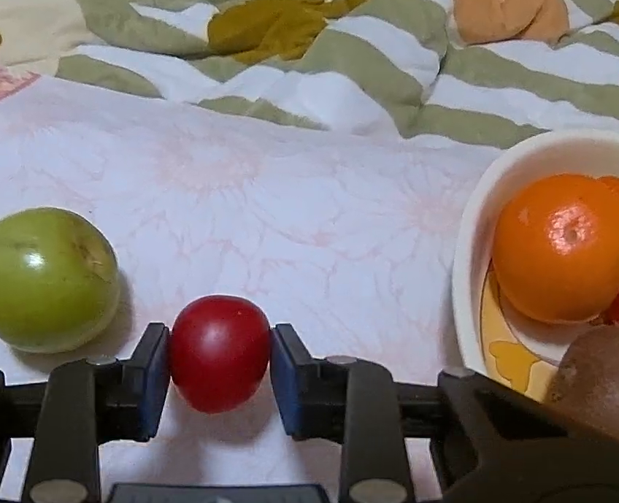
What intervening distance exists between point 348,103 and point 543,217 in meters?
0.34

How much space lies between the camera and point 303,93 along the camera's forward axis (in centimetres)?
50.8

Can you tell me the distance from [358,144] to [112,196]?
0.426 ft

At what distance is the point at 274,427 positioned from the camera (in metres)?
0.18

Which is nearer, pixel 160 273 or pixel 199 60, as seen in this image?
pixel 160 273

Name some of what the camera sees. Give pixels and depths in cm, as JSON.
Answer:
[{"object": "green apple", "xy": [47, 290], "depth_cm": 15.7}, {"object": "small red fruit", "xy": [220, 363], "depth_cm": 12.9}, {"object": "cream bowl", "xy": [472, 226], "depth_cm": 19.5}]

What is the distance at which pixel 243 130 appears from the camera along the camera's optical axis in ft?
0.92

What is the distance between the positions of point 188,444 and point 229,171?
4.96 inches

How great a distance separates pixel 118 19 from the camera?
1.974ft

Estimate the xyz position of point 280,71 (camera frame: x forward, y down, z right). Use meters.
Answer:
(0.539, -0.184, -0.026)

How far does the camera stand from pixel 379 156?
0.27 metres

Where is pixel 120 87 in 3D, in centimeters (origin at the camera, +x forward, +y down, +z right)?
(55.0, -17.9, -20.4)

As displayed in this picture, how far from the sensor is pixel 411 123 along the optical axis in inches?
22.12

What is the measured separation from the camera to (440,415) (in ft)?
0.32

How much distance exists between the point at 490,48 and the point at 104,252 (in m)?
0.65

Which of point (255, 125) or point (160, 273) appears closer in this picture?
point (160, 273)

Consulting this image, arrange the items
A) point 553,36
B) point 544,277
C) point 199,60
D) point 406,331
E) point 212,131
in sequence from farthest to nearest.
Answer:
point 553,36, point 199,60, point 212,131, point 406,331, point 544,277

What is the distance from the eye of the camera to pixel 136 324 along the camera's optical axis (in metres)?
0.20
